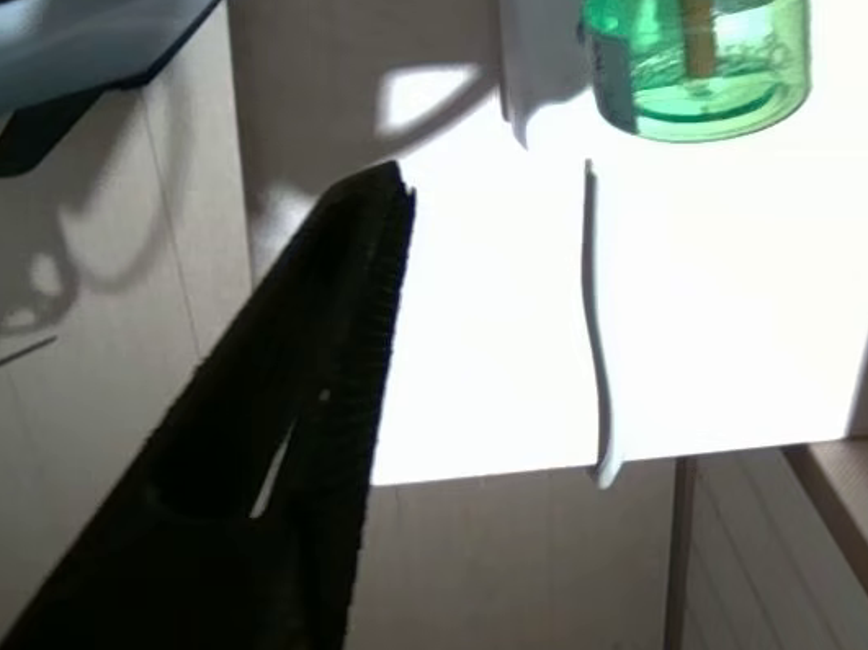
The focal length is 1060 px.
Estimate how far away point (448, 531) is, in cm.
142.9
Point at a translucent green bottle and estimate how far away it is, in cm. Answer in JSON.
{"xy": [692, 13], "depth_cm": 19.9}
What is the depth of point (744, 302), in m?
0.35
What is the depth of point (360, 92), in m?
0.29
